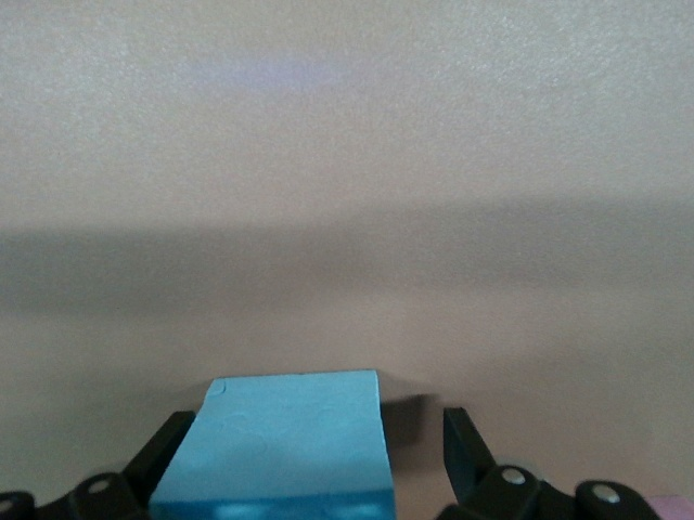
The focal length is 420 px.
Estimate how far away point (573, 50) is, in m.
0.130
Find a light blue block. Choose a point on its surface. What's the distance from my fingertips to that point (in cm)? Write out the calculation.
Where the fingertips would meet: pixel (321, 414), depth: about 16.4 cm
Light blue block: pixel (278, 446), depth: about 11.8 cm
Ahead = object depth - fingertip depth = 11.8 - 16.4 = -4.6 cm
Right of the fingertips: about -0.9 cm
Down from the fingertips: about -0.8 cm
Straight-line distance = sqrt(ahead^2 + right^2 + down^2) = sqrt((-4.6)^2 + (-0.9)^2 + (-0.8)^2) = 4.8 cm
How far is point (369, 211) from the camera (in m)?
0.142
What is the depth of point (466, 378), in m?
0.157
